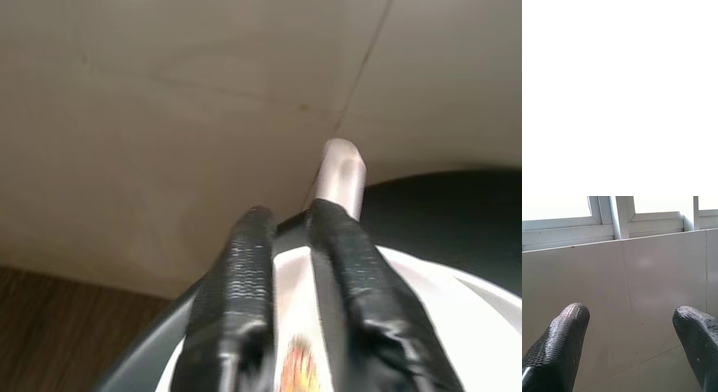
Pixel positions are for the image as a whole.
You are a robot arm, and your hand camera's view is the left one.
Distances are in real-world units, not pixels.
[request] How much is the distance from pixel (358, 124) to pixel (330, 59)? Tell me briefly.
[reply] approx 5.9 centimetres
[request] Depth to pixel (336, 72), please. Tell me briefly.
[reply] Somewhere near 21.0 centimetres.
[request] Guess how far pixel (358, 124) is from the lens. Tell me briefly.
[reply] Around 24.2 centimetres.
[request] What's the distance from my viewpoint to pixel (330, 59)? Tell me briefly.
[reply] Somewhere near 20.2 centimetres.
[request] What distance is pixel (215, 128) from the camera at? Tell me briefly.
[reply] About 27.1 centimetres from the camera.
[request] Give me the direct distance from pixel (332, 84) to pixel (192, 63). Tell me briefly.
[reply] Best guess: 9.3 centimetres.
[request] Tell me the distance from the viewpoint to pixel (54, 293). Tell me briefly.
[reply] Estimated at 86.3 centimetres.
[request] I'd like the distance from the camera to pixel (332, 84). Tell me briefly.
[reply] About 21.7 centimetres from the camera.
